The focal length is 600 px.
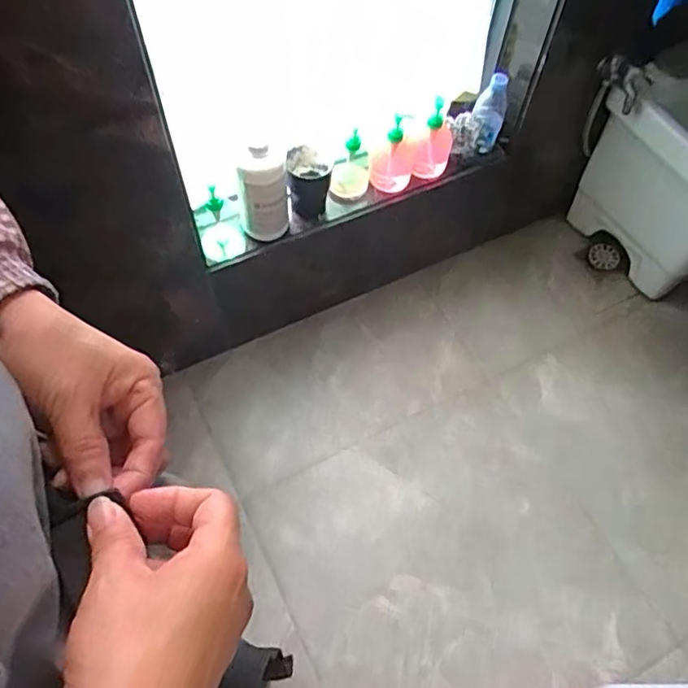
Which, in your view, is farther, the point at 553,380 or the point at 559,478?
the point at 553,380

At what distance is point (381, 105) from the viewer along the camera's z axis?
96.7 centimetres

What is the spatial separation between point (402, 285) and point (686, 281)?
27.27 inches

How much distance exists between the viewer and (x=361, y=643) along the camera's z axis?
108.2cm

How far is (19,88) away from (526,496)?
1.045 meters

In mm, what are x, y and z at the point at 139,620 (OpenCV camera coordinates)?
(-72, 98, 213)

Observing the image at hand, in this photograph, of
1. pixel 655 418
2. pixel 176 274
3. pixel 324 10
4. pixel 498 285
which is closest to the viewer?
pixel 324 10

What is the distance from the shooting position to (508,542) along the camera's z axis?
1141 mm

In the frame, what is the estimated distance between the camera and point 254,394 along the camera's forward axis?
1.323 metres

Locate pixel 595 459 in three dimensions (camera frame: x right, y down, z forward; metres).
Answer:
(0.498, 0.228, 1.194)

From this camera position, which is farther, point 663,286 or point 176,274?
point 663,286

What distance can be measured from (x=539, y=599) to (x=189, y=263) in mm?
880

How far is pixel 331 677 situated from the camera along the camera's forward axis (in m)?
1.060

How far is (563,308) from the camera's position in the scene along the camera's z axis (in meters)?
1.366

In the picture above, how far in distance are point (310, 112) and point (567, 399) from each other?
78.2cm

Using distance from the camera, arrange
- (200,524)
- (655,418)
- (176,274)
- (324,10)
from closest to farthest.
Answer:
(200,524) < (324,10) < (176,274) < (655,418)

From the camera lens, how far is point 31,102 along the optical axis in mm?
704

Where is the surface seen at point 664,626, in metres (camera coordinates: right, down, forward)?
(0.584, 0.516, 1.100)

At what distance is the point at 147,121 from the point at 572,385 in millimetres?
984

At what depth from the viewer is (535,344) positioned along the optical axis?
134.3 cm

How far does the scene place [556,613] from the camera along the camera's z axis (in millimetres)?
1106

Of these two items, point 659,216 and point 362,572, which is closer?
point 362,572

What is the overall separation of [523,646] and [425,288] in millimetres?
766
